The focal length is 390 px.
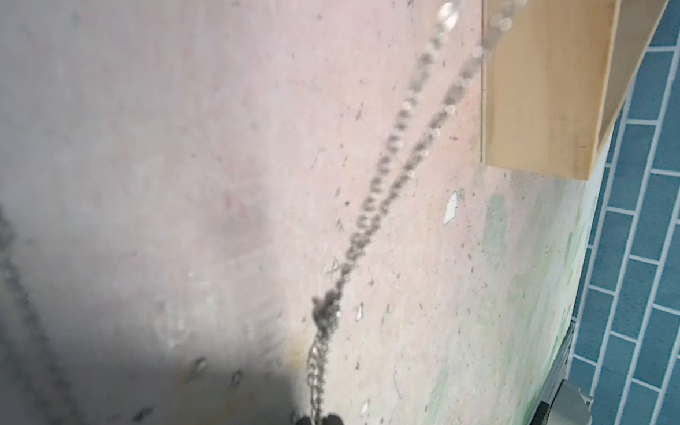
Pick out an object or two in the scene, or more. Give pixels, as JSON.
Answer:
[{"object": "necklace", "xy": [370, 202]}]

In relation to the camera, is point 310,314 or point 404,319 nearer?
point 310,314

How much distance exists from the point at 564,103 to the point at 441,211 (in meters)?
0.053

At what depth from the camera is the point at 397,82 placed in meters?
0.104

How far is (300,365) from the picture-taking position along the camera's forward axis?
3.78 inches

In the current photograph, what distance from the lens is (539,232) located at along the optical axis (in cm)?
30.0

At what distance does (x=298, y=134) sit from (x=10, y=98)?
47 mm

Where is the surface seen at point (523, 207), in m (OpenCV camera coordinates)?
(0.111, -0.003, 0.244)

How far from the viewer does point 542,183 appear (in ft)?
0.885

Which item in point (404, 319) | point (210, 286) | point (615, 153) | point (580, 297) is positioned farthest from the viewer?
point (580, 297)

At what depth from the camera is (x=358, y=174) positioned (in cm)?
9.8

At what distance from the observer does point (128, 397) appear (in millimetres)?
61

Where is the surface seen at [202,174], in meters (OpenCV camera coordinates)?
(-0.023, -0.006, 0.063)

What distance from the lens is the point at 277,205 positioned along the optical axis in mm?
78

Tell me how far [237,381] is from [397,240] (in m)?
0.063

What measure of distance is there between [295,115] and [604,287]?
0.736 metres

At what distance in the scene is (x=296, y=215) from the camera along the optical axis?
0.274ft
